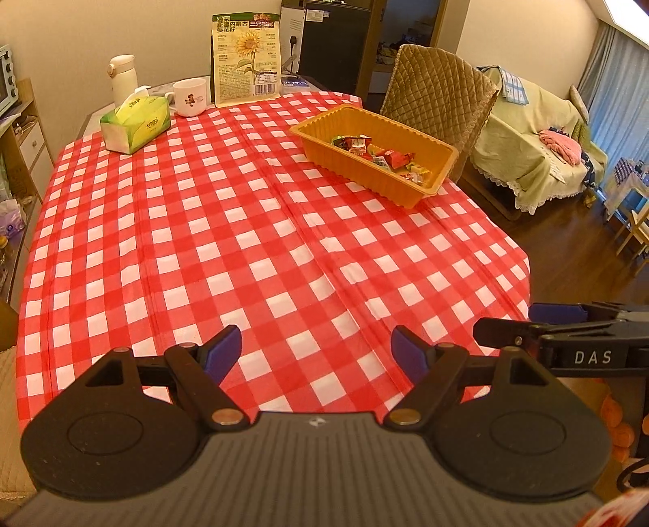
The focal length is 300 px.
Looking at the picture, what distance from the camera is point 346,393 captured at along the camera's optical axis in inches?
11.12

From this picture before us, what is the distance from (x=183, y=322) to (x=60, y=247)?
0.265 metres

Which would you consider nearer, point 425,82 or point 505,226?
point 425,82

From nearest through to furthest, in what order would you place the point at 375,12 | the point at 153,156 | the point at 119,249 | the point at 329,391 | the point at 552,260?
1. the point at 329,391
2. the point at 119,249
3. the point at 153,156
4. the point at 552,260
5. the point at 375,12

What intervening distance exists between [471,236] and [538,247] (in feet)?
6.049

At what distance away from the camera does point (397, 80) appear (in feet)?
3.327

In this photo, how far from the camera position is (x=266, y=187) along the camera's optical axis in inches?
18.85

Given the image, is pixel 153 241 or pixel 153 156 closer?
pixel 153 241

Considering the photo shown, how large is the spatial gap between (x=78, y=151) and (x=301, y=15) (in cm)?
95.0

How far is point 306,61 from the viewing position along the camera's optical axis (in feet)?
3.449

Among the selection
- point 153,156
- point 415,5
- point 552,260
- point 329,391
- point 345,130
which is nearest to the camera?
point 329,391

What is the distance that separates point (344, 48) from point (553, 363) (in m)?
1.331

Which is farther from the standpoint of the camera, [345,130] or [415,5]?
[415,5]

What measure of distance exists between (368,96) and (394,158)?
118.15 inches

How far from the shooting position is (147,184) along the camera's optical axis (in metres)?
0.457

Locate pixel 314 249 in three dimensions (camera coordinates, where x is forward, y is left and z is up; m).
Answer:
(0.399, 0.003, 0.010)

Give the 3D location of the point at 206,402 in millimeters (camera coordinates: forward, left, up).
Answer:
(64, 27, -36)

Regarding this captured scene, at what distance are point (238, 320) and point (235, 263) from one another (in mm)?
81

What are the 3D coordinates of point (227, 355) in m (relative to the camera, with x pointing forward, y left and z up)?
(0.121, 0.038, -0.043)

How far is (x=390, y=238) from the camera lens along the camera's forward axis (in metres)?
0.438

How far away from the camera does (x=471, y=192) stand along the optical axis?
1995mm

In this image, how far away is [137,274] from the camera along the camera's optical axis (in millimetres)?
337

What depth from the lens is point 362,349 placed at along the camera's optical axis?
1.038 ft
